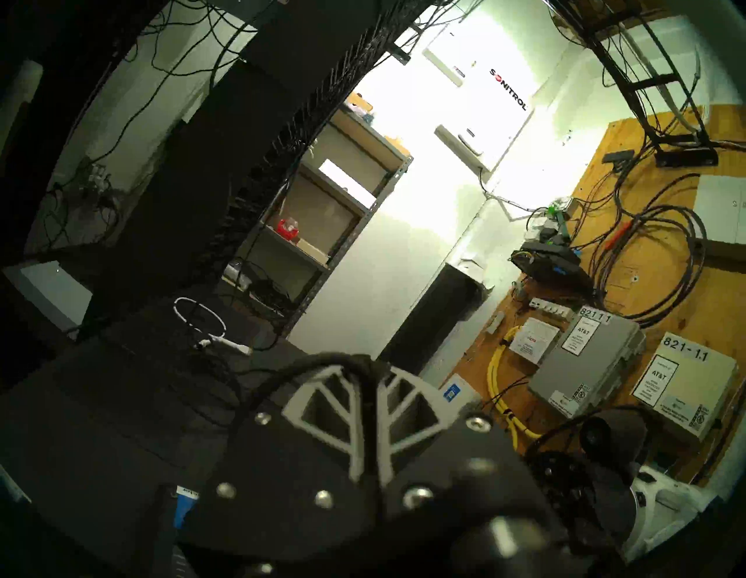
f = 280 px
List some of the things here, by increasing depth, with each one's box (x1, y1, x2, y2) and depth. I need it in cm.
1. small white wall box: [528, 306, 645, 418], 80.8 cm
2. yellow cable: [487, 326, 541, 449], 103.6 cm
3. black electronic device: [510, 242, 593, 297], 106.9 cm
4. small white wall box: [509, 318, 560, 364], 113.3 cm
5. black electronic device: [602, 150, 634, 174], 126.2 cm
6. small white wall box: [439, 374, 483, 420], 127.9 cm
7. red object: [276, 219, 299, 242], 144.6 cm
8. small white wall box: [423, 24, 471, 87], 162.0 cm
9. wooden shelf unit: [247, 104, 413, 336], 172.7 cm

